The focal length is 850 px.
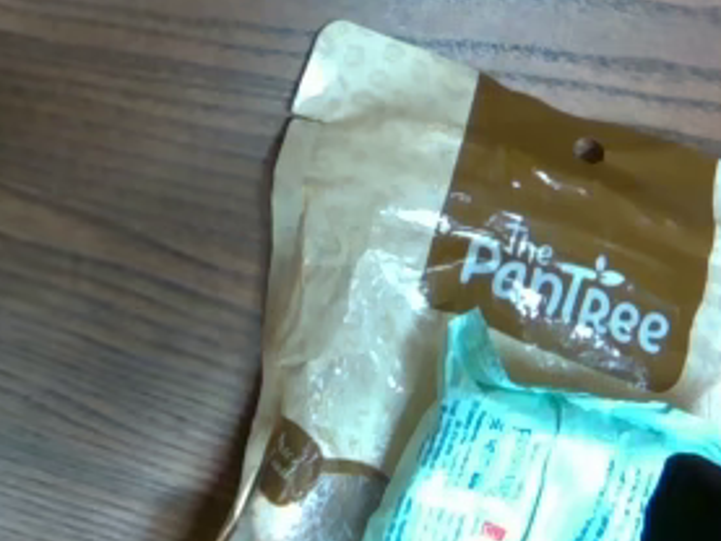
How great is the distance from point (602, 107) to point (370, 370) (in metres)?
0.10

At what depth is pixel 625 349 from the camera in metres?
0.22

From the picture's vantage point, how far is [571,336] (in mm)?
220

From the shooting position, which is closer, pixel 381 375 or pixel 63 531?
pixel 381 375

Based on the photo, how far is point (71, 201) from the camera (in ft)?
0.73

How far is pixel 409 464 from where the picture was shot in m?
0.21

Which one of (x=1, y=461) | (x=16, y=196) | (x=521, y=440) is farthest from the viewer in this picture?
(x=1, y=461)

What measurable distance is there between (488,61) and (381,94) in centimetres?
3.1

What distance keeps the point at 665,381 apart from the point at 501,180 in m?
0.06

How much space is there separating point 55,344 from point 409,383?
100mm

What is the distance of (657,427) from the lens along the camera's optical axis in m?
0.20

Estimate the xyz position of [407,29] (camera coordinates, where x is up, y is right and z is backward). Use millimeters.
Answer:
(64, 12, -224)

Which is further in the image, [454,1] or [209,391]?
[209,391]

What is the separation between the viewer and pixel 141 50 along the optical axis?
8.47 inches

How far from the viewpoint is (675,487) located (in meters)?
0.10

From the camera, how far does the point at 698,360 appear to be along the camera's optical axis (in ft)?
0.76

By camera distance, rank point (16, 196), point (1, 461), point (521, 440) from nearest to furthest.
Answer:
point (521, 440), point (16, 196), point (1, 461)

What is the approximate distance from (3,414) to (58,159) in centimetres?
7.8

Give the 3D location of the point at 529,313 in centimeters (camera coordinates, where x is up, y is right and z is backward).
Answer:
(-1.0, 4.0, -21.8)

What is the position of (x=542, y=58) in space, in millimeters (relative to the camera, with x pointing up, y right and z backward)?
(57, 48, -232)

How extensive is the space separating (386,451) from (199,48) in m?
0.11

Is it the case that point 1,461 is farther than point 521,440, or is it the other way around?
point 1,461

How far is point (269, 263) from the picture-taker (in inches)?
9.30
